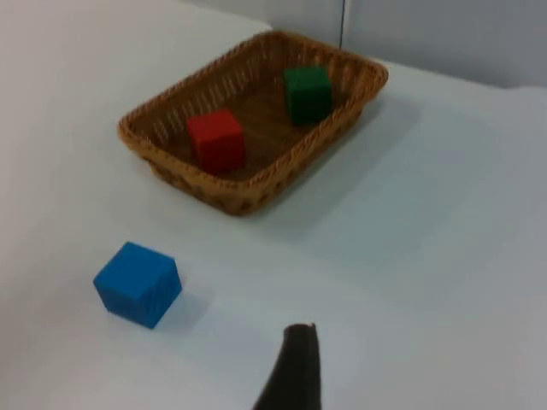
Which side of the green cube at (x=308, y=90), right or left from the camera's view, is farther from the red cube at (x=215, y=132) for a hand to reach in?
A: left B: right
B: right
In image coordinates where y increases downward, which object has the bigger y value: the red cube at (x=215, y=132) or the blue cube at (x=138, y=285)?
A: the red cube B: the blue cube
B: the blue cube
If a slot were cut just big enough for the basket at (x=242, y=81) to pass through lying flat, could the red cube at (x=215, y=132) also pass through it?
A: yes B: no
A: yes
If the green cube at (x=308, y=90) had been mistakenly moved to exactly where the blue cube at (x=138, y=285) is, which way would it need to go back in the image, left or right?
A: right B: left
A: right
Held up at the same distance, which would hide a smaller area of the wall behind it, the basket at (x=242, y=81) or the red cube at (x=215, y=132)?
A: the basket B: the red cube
B: the red cube
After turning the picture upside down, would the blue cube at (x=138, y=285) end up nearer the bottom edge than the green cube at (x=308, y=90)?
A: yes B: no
B: no
